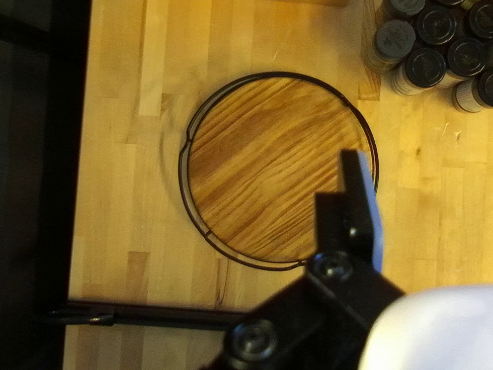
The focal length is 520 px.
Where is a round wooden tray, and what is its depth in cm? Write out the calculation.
Pixel: (271, 129)
Endpoints: (204, 236), (338, 91)
Apparent size = sqrt((338 - 204)^2 + (236 - 91)^2) = 197 px
Actual size: about 24.4 cm
Distance from the camera = focal length * actual size / apparent size = 520 * 24.4 / 197 = 64.4 cm
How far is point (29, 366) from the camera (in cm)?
84.4
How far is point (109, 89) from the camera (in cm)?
67.9
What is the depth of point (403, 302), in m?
0.081
